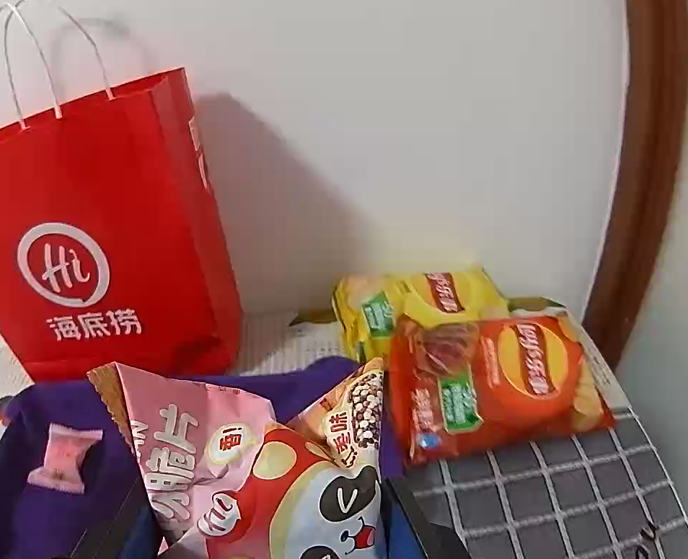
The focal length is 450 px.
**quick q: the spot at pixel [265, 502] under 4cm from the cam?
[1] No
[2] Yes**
[1]

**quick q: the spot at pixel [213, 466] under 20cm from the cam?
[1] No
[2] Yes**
[2]

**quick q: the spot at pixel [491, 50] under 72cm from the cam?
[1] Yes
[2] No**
[1]

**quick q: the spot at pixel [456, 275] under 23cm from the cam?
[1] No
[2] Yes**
[1]

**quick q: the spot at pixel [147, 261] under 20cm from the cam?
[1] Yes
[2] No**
[2]

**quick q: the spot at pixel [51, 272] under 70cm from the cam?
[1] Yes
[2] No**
[1]

